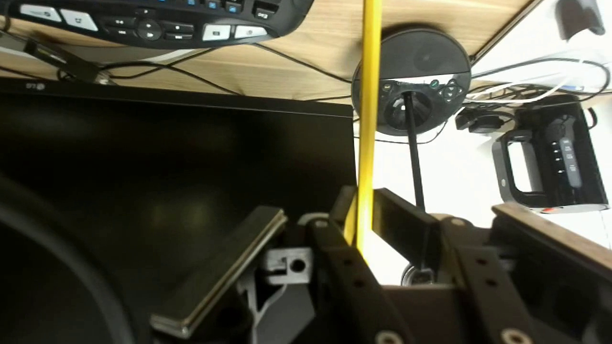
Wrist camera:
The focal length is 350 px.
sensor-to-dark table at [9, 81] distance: not in frame
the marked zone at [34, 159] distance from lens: not found
pixel of the large monitor: [191, 157]
